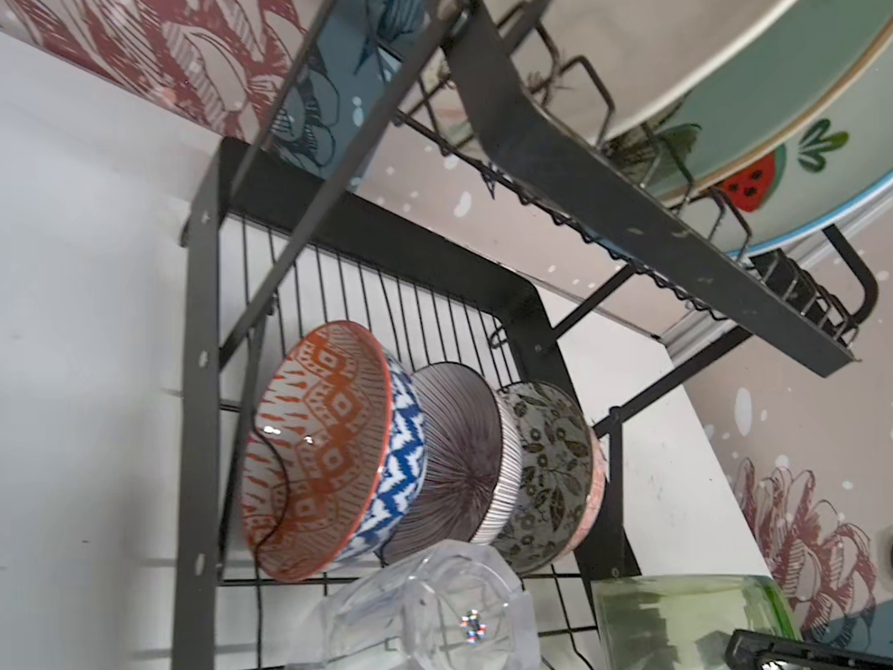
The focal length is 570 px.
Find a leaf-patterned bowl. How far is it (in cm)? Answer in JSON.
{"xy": [554, 429], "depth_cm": 38.5}
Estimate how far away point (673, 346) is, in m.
0.915
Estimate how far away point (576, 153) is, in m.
0.151
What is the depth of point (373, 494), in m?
0.233
